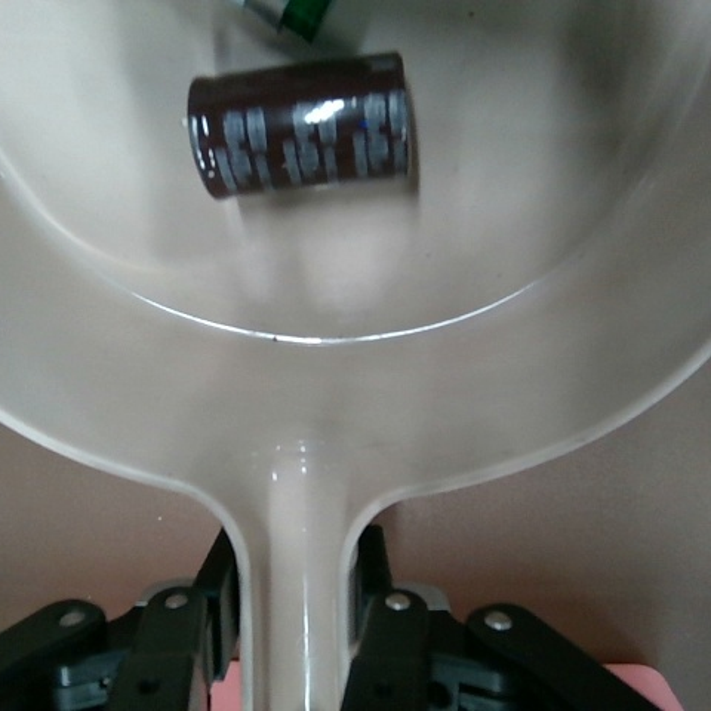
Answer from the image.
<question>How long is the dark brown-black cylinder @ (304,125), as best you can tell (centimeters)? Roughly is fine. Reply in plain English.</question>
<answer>That's around 5 cm.</answer>
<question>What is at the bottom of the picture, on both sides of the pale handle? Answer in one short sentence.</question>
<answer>They are the black jaws of a gripper.</answer>
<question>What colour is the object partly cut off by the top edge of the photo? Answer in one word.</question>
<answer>Green</answer>
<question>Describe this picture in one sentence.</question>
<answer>A robot gripper holds the handle of a shallow, pale, translucent dish that has a dark brown cylinder with grey markings lying in it, with part of a green object at the top edge.</answer>
